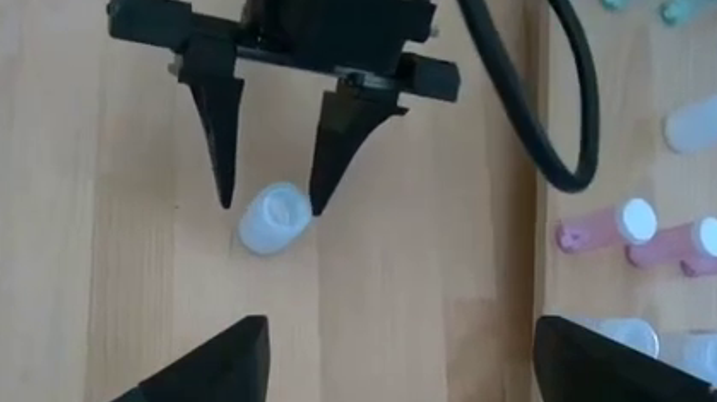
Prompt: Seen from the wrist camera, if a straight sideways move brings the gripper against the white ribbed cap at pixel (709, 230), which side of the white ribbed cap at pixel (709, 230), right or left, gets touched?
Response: left

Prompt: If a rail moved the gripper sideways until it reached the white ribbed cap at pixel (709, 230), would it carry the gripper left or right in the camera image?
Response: right

